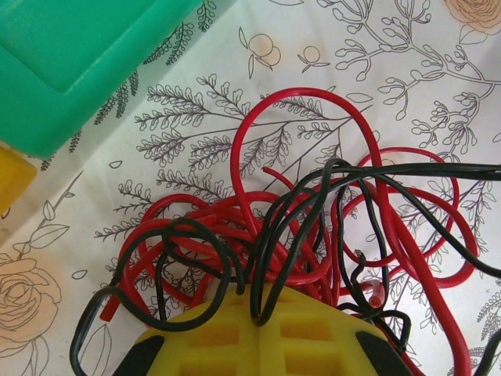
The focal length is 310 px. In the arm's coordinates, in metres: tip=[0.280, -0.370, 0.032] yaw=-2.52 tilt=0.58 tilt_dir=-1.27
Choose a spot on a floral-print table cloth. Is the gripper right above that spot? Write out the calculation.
Floral-print table cloth: at (416, 63)
Going straight down, the gripper lands at: (250, 289)
Gap right in the picture: about 0.073 m
Gap up in the picture: about 0.089 m
Picture right, in the arm's axes = (cos(yaw), sin(yaw)) = (cos(-2.52), sin(-2.52)) = (-0.813, -0.582)
Picture up, in the arm's axes = (-sin(yaw), cos(yaw)) = (0.582, -0.813)
Move = gap right * picture right + gap up * picture up = 0.073 * (-0.813, -0.582) + 0.089 * (0.582, -0.813) = (-0.008, -0.115) m
Target = tip + move = (0.280, -0.370) + (-0.008, -0.115) = (0.272, -0.485) m
Distance to move = sqrt((-0.008)^2 + (-0.115)^2) = 0.115 m
Lined up (within 0.02 m)? 0.115 >= 0.02, so no
